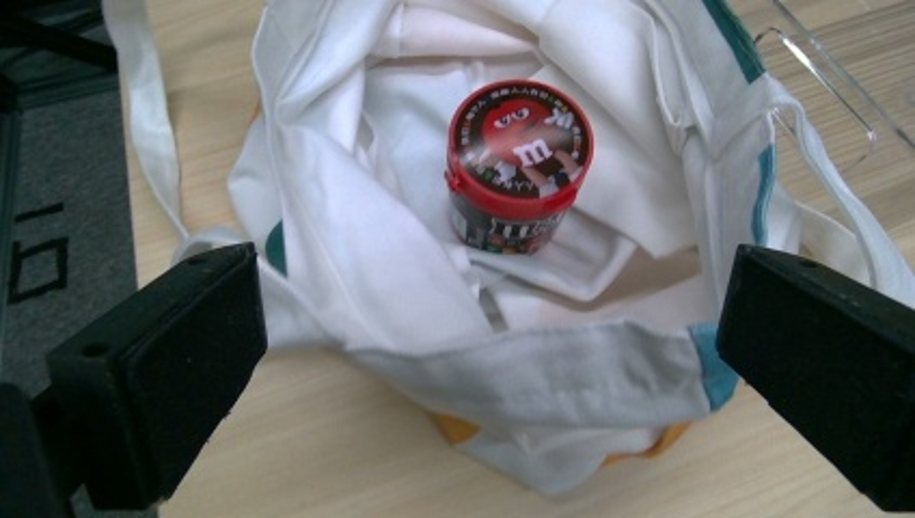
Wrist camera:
How wide do my fingers need to spread to hold the round red candy tin? Measure in m. Digits only. Answer: 0.06
Find the distance between the round red candy tin and the camera. Measure in m. Digits only. Answer: 0.20
